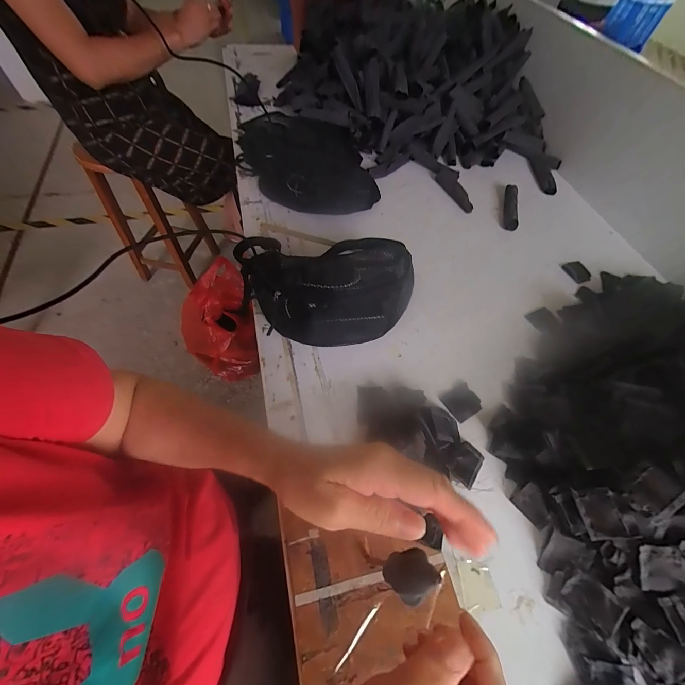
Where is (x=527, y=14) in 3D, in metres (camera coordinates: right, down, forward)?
(0.519, -0.921, 0.866)

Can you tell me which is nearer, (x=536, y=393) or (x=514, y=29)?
(x=536, y=393)

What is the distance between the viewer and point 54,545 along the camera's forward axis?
185 millimetres

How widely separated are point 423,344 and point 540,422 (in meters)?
0.206

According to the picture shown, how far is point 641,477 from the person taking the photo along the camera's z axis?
1.174 feet

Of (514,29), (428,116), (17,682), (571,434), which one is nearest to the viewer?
(17,682)

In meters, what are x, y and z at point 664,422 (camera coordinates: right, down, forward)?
(0.406, 0.100, 0.389)

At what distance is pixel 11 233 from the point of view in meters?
1.780

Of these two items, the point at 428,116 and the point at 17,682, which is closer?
the point at 17,682

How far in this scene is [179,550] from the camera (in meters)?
0.300

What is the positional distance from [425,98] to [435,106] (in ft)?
0.114

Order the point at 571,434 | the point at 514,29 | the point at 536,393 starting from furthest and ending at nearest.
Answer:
the point at 514,29
the point at 536,393
the point at 571,434

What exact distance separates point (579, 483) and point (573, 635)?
6.29 inches

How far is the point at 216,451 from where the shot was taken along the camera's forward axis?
24.6cm

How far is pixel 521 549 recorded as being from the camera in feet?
1.277

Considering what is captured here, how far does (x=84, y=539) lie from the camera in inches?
7.82

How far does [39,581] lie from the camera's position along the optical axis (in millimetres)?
179

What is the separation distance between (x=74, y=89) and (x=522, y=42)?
1.242 m

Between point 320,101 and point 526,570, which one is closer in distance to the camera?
point 526,570

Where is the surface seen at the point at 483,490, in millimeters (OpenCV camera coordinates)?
(192, 201, 419)

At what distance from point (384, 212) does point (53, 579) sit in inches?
29.55

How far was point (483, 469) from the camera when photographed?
0.433 m

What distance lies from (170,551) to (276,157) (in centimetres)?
80.1
